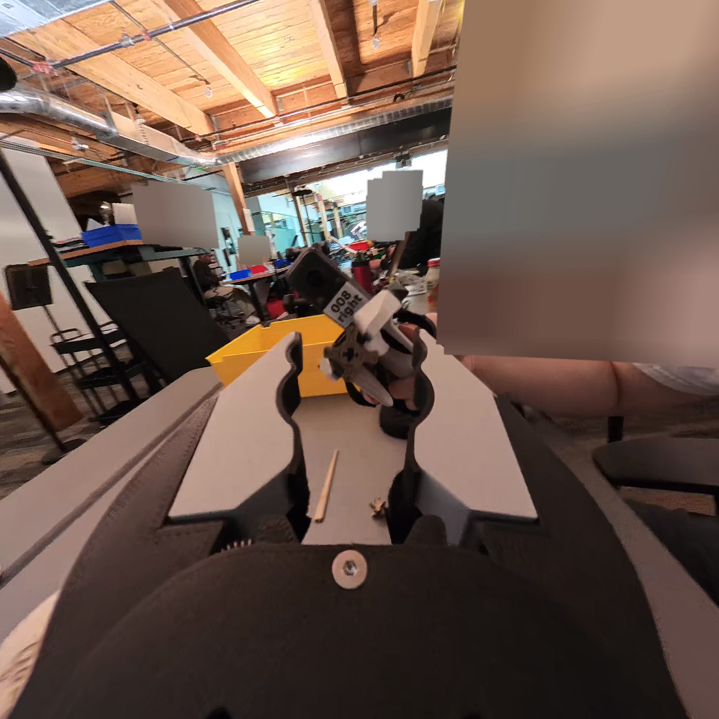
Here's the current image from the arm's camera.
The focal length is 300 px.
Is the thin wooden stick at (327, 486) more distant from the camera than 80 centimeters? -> No
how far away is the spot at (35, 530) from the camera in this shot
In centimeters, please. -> 35.7 centimeters or so.
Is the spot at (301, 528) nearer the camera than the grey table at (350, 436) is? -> Yes
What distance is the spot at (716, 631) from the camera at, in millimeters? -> Maybe 173 millimeters.
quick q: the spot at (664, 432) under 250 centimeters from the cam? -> Yes
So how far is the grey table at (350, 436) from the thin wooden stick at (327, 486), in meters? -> 0.094 meters or so.
